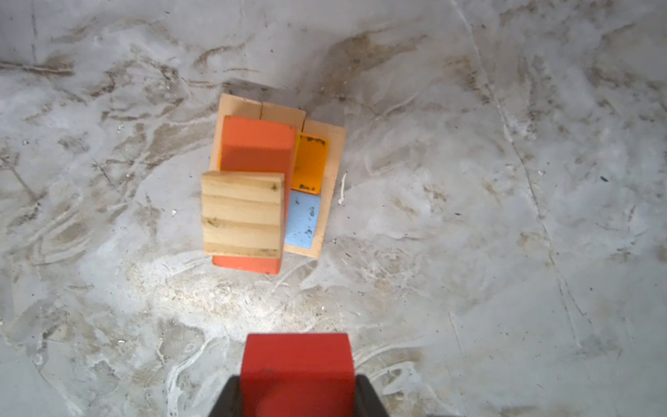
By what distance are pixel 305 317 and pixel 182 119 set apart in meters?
0.14

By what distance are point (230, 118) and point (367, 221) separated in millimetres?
114

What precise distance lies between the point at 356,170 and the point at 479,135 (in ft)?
0.25

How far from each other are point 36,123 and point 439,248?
0.27 metres

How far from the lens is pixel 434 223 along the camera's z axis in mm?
216

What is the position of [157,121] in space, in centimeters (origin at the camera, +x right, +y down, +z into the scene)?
(-11.0, -5.1, 19.3)

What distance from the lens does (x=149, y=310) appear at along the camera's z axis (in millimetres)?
216

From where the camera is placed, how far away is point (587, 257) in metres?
0.23

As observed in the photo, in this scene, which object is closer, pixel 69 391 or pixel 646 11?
pixel 646 11

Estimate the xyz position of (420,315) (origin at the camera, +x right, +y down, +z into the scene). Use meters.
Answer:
(0.057, 0.067, 0.228)

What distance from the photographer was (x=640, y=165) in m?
0.22

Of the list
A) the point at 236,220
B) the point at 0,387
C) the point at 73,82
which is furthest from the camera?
the point at 0,387

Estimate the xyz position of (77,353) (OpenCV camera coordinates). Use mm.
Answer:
(-187, 99, 219)

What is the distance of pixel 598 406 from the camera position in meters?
0.25

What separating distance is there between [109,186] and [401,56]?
19.7 centimetres

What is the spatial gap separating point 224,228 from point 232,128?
3.8cm

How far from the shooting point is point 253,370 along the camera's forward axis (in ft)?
0.28

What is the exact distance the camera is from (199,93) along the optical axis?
19.2 centimetres

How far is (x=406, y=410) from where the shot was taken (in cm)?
24.2

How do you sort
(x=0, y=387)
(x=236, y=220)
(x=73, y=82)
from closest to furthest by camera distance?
(x=236, y=220) → (x=73, y=82) → (x=0, y=387)

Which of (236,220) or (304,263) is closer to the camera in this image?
(236,220)

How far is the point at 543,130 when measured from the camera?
0.21 meters
